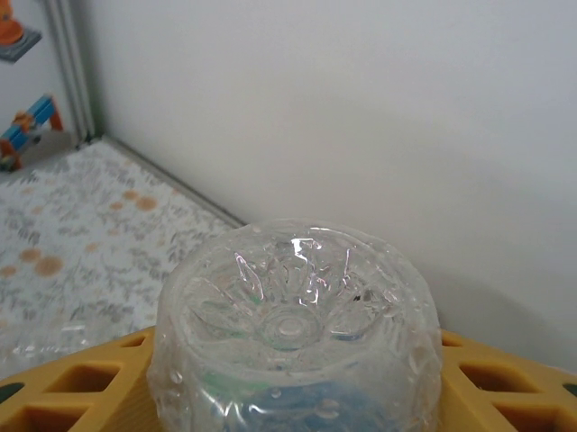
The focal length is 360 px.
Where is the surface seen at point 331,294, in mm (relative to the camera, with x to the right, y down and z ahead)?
(10, 20, 87)

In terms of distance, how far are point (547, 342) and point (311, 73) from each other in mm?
521

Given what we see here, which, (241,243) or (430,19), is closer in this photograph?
(241,243)

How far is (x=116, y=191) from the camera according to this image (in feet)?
2.372

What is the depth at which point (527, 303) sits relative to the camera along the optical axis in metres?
0.501

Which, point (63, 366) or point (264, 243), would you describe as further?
point (264, 243)

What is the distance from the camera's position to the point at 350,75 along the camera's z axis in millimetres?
468

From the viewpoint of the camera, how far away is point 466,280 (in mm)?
536

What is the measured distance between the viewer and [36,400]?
0.060 meters

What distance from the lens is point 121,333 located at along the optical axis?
0.528m

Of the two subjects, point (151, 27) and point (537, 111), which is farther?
point (151, 27)

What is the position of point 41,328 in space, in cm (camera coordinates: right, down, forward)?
(-35.9, 16.5, 51.0)

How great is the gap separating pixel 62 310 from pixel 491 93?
0.649 meters

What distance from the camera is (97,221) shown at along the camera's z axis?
2.167 feet

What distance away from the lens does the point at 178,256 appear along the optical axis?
643mm

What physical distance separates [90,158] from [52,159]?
7.3 centimetres

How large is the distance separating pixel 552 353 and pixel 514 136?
0.347 meters
